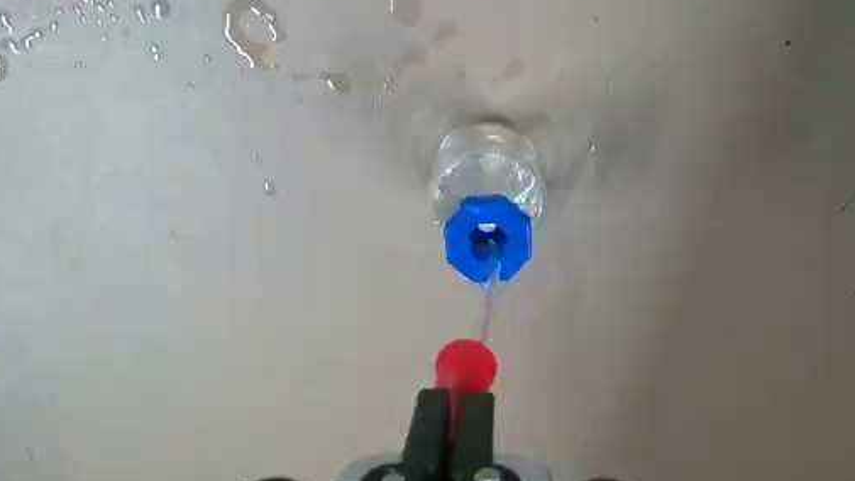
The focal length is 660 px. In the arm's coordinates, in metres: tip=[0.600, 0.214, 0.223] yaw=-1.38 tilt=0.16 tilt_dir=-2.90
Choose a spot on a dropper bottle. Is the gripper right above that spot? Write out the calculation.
Dropper bottle: pixel (485, 199)
Going straight down, the gripper lands at: (471, 254)
Error right in the picture ~ 0.006 m
Error up in the picture ~ 0.021 m
Picture right, in the arm's axes = (cos(yaw), sin(yaw)) = (cos(-1.38), sin(-1.38)) = (0.190, -0.982)
Picture up, in the arm's axes = (-sin(yaw), cos(yaw)) = (0.982, 0.190)
Move = error right * picture right + error up * picture up = 0.006 * (0.190, -0.982) + 0.021 * (0.982, 0.190) = (0.022, -0.002) m
Goal = tip + move = (0.600, 0.214) + (0.022, -0.002) = (0.622, 0.212) m
Length of the move = sqrt(0.022**2 + (-0.002)**2) = 0.022 m
Lined up (within 0.02 m)? 0.022 >= 0.02, so no
